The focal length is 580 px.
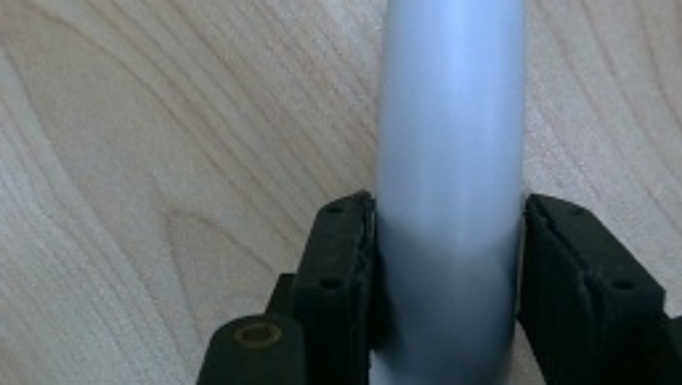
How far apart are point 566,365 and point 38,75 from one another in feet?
0.36

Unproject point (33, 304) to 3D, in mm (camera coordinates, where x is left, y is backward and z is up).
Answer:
(61, -121, -22)

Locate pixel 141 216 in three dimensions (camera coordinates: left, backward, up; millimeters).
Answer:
(39, -118, -5)

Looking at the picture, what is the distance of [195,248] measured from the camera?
0.12 meters

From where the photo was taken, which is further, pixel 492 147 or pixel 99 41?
pixel 99 41

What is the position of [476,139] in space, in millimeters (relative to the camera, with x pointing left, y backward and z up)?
(-19, -81, 8)

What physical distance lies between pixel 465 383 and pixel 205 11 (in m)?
0.08

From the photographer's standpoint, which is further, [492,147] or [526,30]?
[526,30]

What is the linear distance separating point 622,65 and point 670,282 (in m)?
0.04

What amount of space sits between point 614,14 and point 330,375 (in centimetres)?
8.3

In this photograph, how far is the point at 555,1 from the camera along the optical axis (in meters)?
0.10

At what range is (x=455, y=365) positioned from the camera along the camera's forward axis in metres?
0.08

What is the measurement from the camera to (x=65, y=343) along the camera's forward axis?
12.1 cm

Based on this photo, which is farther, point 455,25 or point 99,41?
point 99,41

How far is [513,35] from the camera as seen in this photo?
8.3 centimetres

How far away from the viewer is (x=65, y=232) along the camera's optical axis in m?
0.12

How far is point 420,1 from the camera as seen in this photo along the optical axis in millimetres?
83

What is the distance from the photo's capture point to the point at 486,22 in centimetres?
8.2

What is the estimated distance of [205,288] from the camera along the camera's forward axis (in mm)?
117

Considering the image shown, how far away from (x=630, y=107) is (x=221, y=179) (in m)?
0.08

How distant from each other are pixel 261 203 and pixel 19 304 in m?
0.05
